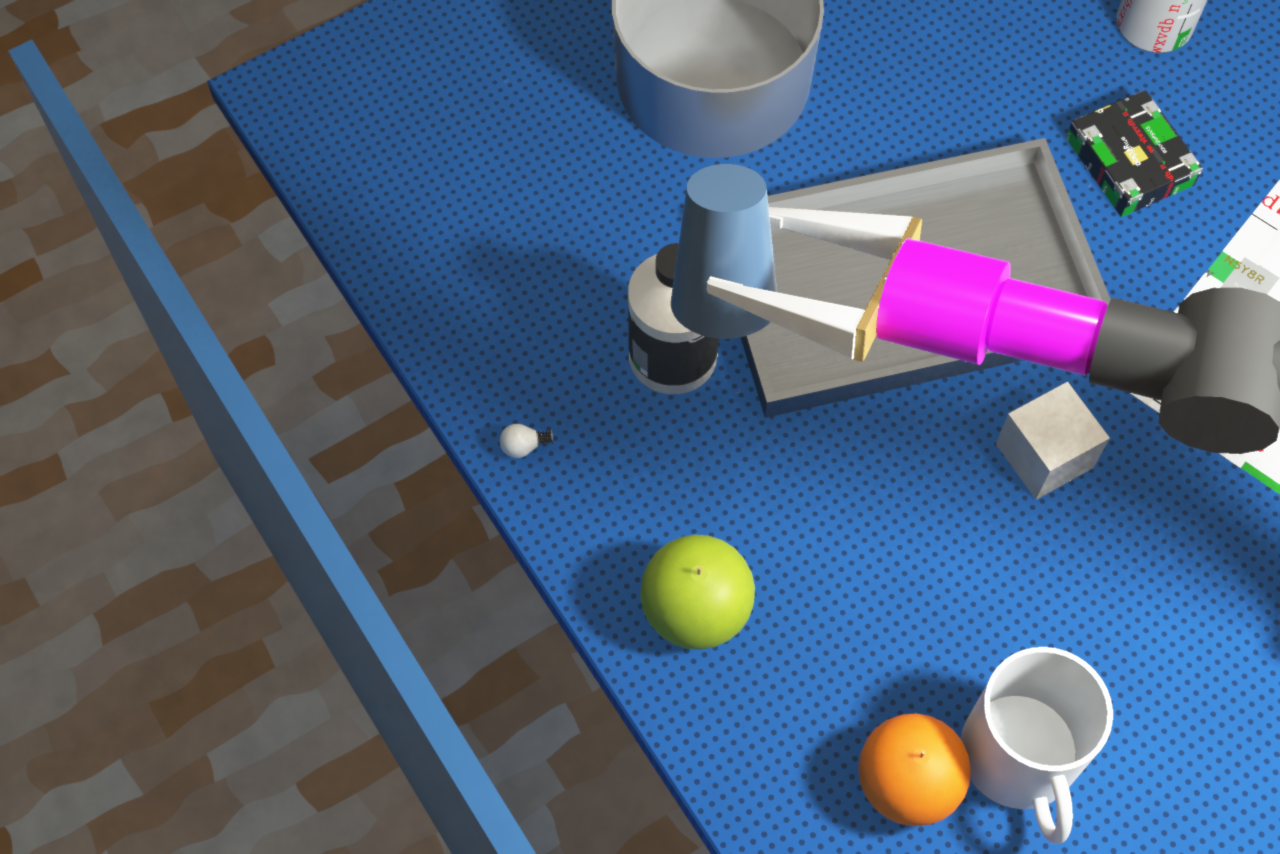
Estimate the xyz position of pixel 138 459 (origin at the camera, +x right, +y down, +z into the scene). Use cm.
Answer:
(-57.2, 3.7, 209.2)

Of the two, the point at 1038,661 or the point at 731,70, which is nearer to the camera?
the point at 1038,661

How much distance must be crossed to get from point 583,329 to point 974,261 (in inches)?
18.65

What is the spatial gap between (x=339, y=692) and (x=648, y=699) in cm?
73.6

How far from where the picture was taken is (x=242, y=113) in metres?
1.54

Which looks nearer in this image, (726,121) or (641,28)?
(726,121)

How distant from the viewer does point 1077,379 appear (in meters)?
1.43

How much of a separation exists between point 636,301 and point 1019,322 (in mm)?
387

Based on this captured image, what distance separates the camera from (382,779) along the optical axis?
193.4 centimetres

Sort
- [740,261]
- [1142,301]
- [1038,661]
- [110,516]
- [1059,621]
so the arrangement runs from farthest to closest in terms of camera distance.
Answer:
[110,516], [1142,301], [1059,621], [1038,661], [740,261]

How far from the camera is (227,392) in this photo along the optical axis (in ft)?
4.22

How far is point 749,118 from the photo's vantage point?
1475mm

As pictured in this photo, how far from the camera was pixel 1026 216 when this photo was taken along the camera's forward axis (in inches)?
58.79

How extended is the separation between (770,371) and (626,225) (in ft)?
0.58

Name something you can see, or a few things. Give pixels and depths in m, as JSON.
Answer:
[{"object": "mug", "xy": [1040, 728], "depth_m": 1.309}, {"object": "bulb", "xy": [522, 440], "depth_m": 1.384}]

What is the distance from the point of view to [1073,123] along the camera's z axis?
59.28 inches

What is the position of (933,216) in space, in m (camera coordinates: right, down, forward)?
(0.239, -0.171, 1.493)

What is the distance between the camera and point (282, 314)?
2173mm
